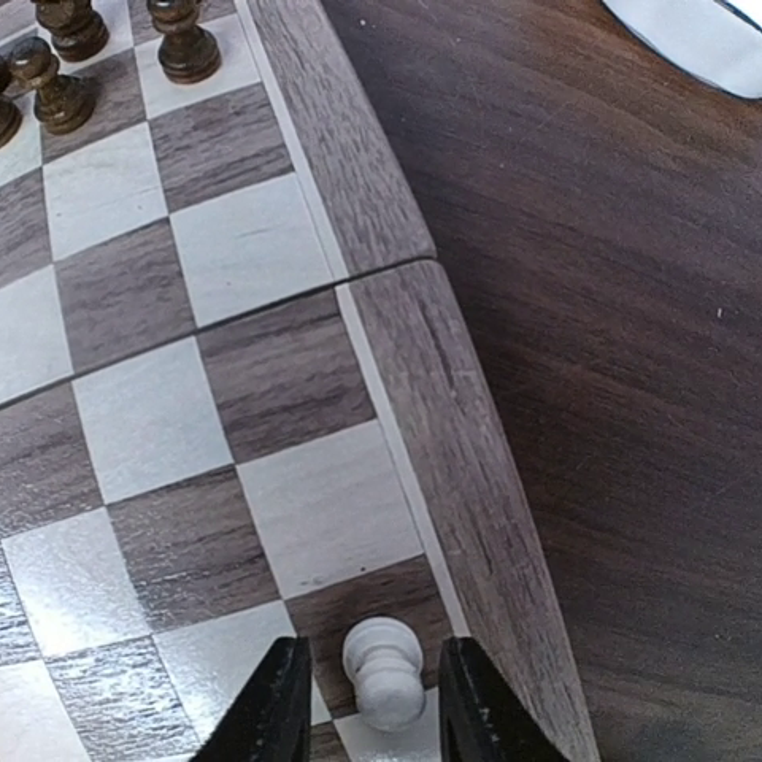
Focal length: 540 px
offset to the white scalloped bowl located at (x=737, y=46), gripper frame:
right 121 millimeters / up 137 millimeters / forward 96 millimeters
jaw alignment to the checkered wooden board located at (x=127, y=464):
left 52 millimeters / up 28 millimeters
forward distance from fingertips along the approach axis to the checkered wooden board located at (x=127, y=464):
26 millimeters
